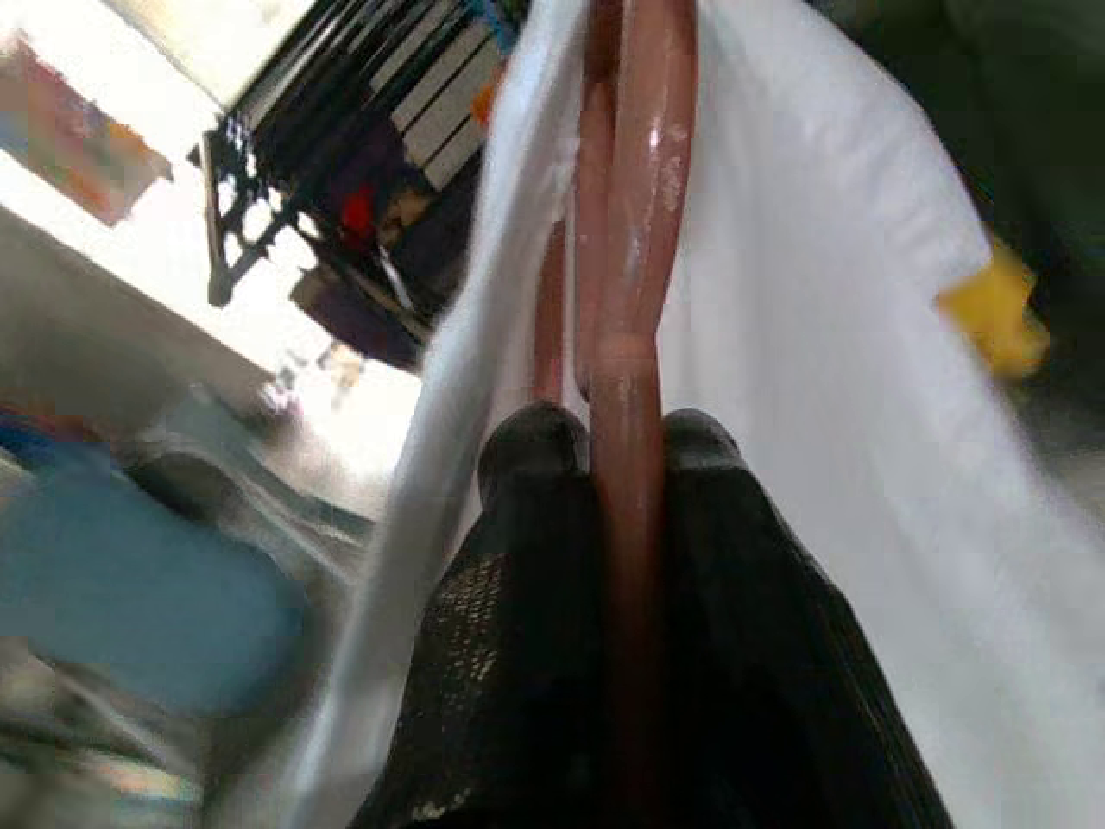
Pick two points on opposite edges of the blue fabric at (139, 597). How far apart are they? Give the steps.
Real size ≈ 23.0 cm
Endpoints: (100, 673), (181, 518)
Size in the image = √((181 − 100)² + (673 − 518)²) = 175 px
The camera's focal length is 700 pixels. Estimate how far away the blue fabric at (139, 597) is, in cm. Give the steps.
Depth = focal length × real size / size in the image = 700 × 23.0 / 175 = 92.0 cm
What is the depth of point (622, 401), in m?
0.07
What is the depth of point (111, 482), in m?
0.95
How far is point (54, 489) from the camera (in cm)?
92.7
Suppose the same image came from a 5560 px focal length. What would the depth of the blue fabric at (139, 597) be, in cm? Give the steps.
Depth = focal length × real size / size in the image = 5560 × 23.0 / 175 = 730.7 cm
